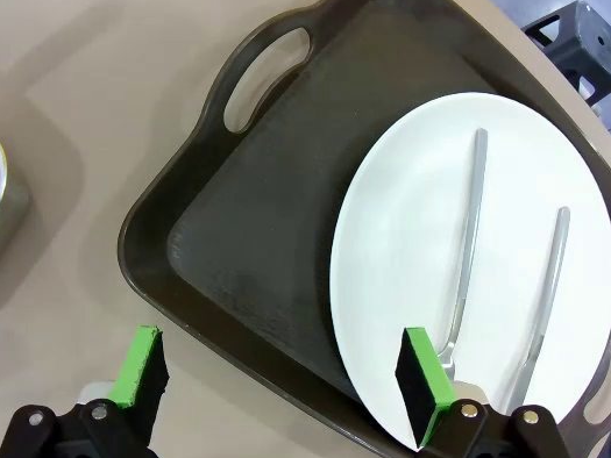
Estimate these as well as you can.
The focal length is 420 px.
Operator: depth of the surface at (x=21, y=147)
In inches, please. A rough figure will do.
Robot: Roughly 9 in
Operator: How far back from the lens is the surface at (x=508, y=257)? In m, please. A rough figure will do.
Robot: Roughly 0.28 m
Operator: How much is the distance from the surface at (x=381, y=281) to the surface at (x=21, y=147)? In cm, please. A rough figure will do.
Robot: Roughly 24 cm
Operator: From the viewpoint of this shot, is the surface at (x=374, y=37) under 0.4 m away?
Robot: Yes
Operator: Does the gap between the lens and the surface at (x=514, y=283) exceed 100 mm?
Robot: Yes
